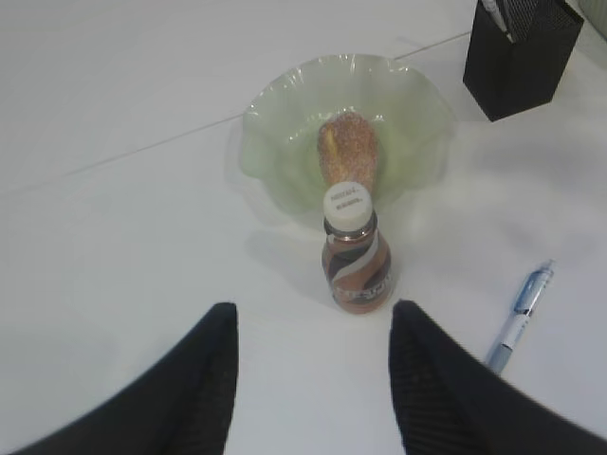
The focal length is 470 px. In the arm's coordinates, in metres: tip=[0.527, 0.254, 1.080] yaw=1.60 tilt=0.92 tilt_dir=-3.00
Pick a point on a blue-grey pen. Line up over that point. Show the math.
Blue-grey pen: at (527, 300)
Spot straight below the gripper: (360, 448)
Gap right in the picture ~ 0.150 m
Gap up in the picture ~ 0.114 m
Picture right, in the arm's axes = (cos(yaw), sin(yaw)) = (cos(1.60), sin(1.60)) = (-0.029, 1.000)
Picture up, in the arm's axes = (-sin(yaw), cos(yaw)) = (-1.000, -0.029)
Move = gap right * picture right + gap up * picture up = 0.150 * (-0.029, 1.000) + 0.114 * (-1.000, -0.029) = (-0.118, 0.147) m
Goal = tip + move = (0.527, 0.254) + (-0.118, 0.147) = (0.409, 0.401) m
Distance to move = sqrt((-0.118)**2 + 0.147**2) = 0.189 m
Lined up before the move (within 0.02 m)? 0.189 >= 0.02, so no
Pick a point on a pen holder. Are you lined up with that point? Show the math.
Pen holder: at (510, 78)
Spot straight below the gripper: (360, 448)
Gap right in the picture ~ 0.167 m
Gap up in the picture ~ 0.323 m
Picture right, in the arm's axes = (cos(yaw), sin(yaw)) = (cos(1.60), sin(1.60)) = (-0.029, 1.000)
Picture up, in the arm's axes = (-sin(yaw), cos(yaw)) = (-1.000, -0.029)
Move = gap right * picture right + gap up * picture up = 0.167 * (-0.029, 1.000) + 0.323 * (-1.000, -0.029) = (-0.328, 0.158) m
Goal = tip + move = (0.527, 0.254) + (-0.328, 0.158) = (0.199, 0.412) m
Distance to move = sqrt((-0.328)**2 + 0.158**2) = 0.364 m
Lined up (within 0.02 m)? 0.364 >= 0.02, so no
